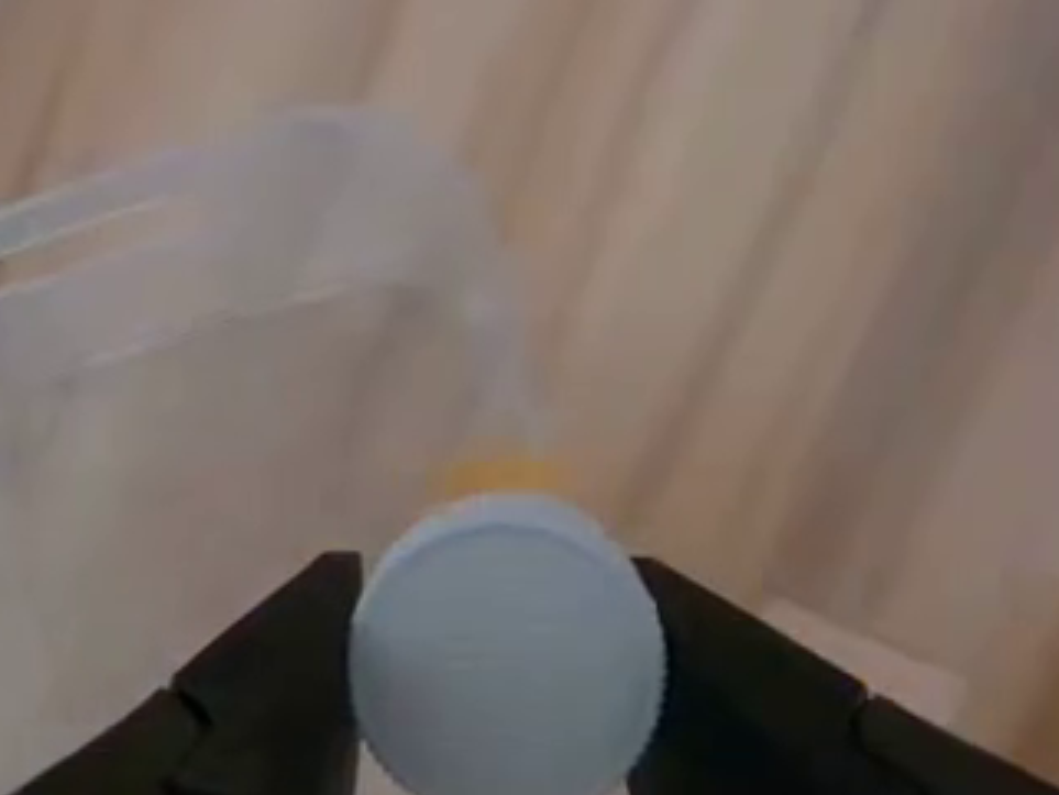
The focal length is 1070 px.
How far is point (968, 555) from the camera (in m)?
0.212
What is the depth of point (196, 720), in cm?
7.1
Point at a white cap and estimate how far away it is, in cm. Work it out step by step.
Position in the image: (509, 664)
Endpoints: (351, 659), (664, 659)
Span in pixels = 664 - 351 = 313 px
Physical span ≈ 2.5 cm
Distance = focal length × physical span / span in pixels = 1070 × 2.5 / 313 = 8.5 cm
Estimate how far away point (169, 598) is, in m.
0.238
